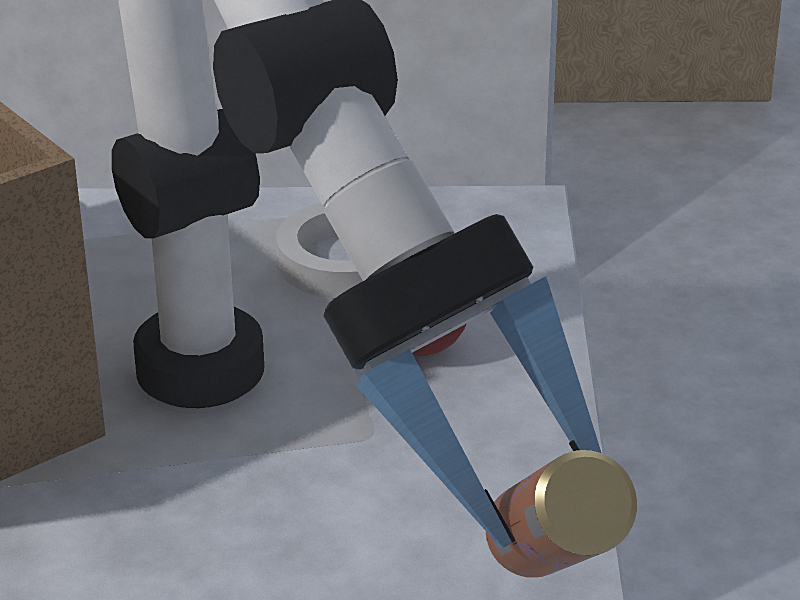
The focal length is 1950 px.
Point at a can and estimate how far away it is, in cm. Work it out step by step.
Location: (565, 514)
Endpoints: (538, 470), (583, 560)
Size in the image = sqrt((583 - 538)**2 + (560 - 470)**2) = 101 px
Real size ~ 5.1 cm
Depth = focal length * real size / size in the image = 1950 * 5.1 / 101 = 98.5 cm
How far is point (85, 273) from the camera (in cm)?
128.2
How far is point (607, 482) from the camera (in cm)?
98.2
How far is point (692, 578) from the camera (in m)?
2.63
